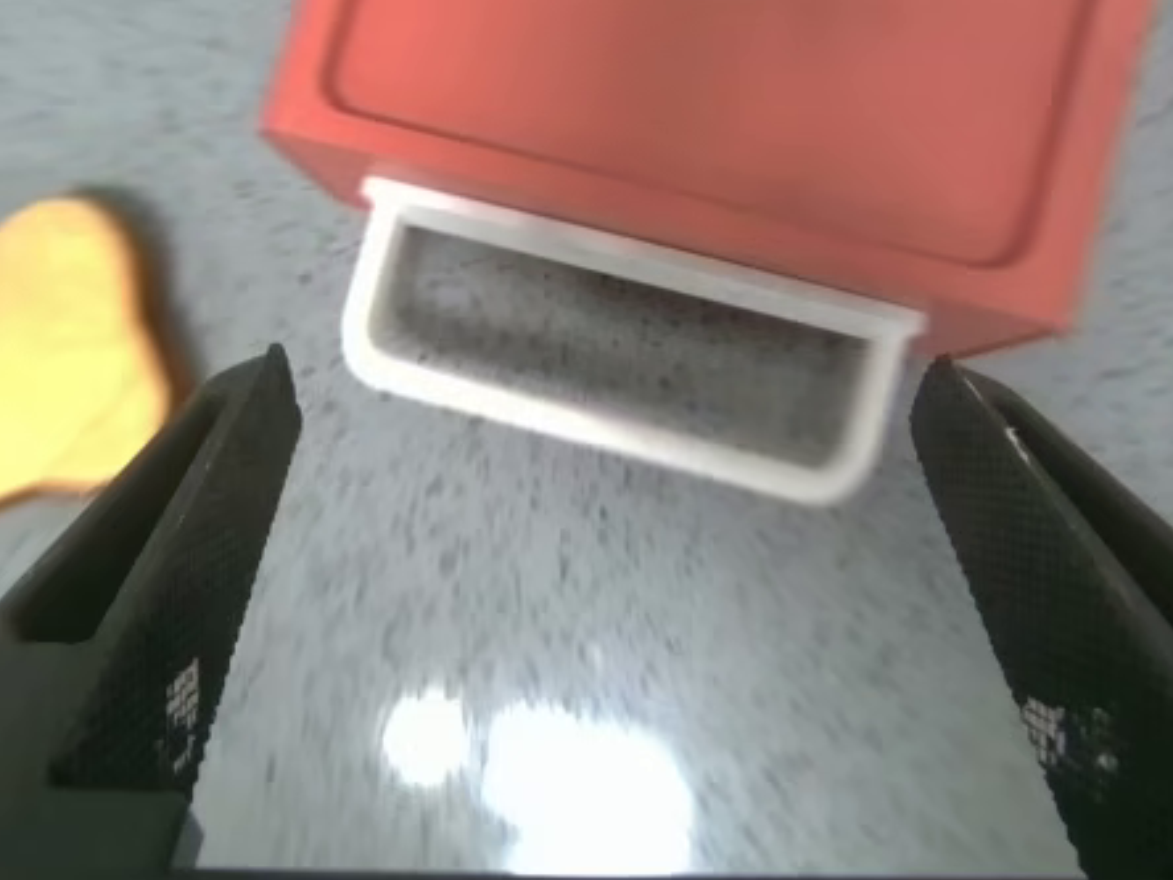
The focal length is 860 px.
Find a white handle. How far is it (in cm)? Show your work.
Location: (875, 321)
Endpoints: (354, 278), (886, 414)
Apparent size = sqrt((886 - 354)^2 + (414 - 278)^2) = 549 px
Actual size: about 14.9 cm
Depth = focal length * actual size / apparent size = 860 * 14.9 / 549 = 23.3 cm
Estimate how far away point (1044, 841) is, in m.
0.258
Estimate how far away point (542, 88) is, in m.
0.206
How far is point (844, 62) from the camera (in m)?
0.201
